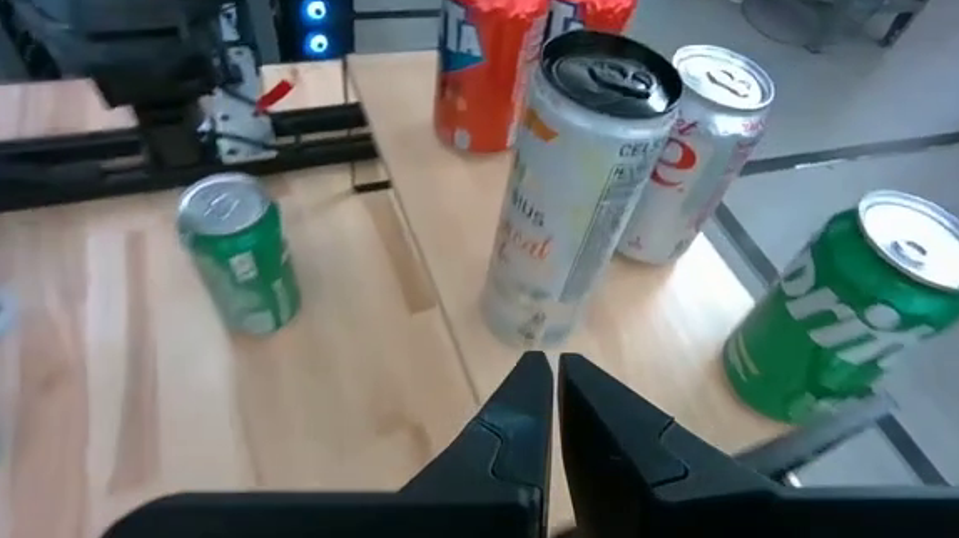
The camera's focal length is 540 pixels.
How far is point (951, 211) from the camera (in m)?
2.160
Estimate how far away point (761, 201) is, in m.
2.012
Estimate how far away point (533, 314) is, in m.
0.273
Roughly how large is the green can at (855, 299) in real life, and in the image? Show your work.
True size: about 12.7 cm
Endpoints: (739, 394), (956, 219)
Size in pixels = sqrt((956 - 739)^2 + (394 - 219)^2) = 279 px
